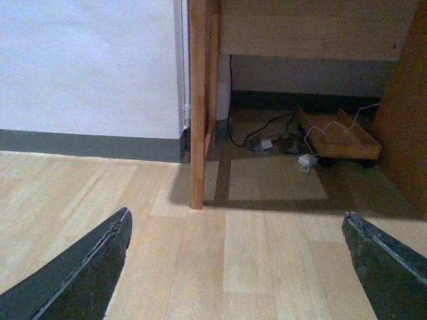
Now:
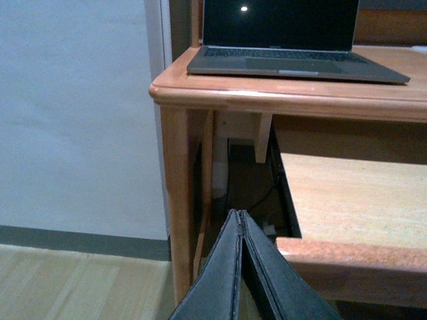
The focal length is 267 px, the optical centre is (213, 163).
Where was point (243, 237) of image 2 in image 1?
on the gripper
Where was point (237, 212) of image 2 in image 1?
on the gripper
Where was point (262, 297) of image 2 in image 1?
on the gripper
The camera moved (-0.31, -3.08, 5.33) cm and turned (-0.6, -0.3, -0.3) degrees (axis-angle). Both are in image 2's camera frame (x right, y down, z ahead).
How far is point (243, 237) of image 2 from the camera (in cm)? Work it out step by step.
Same point in image 1: it moves with the camera, so can't triangulate
Depth ≈ 8.2 cm
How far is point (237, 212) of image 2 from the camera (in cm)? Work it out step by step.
Same point in image 1: it moves with the camera, so can't triangulate
Depth ≈ 9.7 cm
